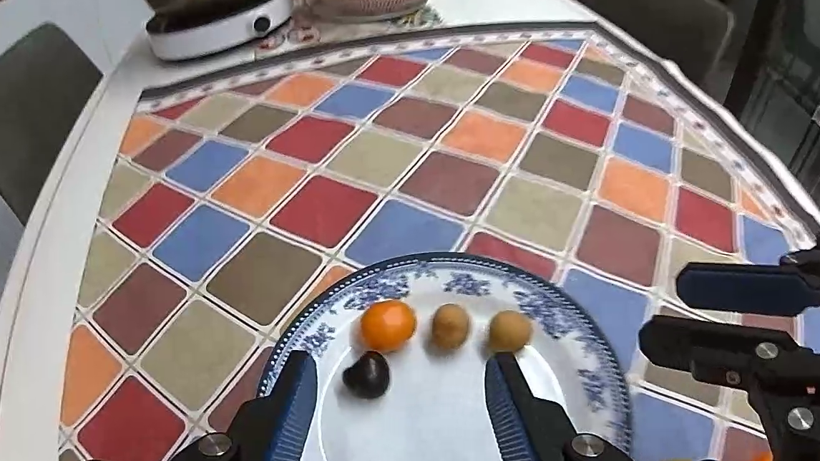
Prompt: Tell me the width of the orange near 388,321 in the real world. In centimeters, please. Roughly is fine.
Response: 3 centimeters

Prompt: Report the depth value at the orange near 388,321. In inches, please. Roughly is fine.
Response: 10 inches

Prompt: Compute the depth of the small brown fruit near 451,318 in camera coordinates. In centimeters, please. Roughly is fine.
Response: 26 centimeters

